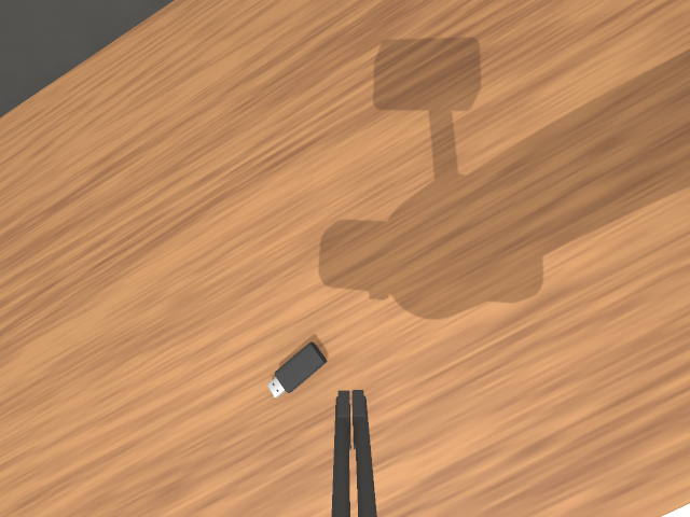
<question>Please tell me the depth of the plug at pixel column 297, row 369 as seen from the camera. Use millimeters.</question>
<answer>Somewhere near 230 millimeters.</answer>
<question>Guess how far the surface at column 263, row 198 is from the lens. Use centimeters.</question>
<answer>Estimated at 27.7 centimeters.</answer>
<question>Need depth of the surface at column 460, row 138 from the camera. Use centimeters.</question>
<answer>25.2 centimeters, roughly.</answer>
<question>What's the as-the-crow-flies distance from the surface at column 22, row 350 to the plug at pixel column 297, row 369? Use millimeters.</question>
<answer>Just about 269 millimeters.</answer>
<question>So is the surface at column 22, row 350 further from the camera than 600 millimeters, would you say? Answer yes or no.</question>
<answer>No</answer>
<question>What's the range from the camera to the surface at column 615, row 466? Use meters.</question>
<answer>Estimated at 0.191 meters.</answer>
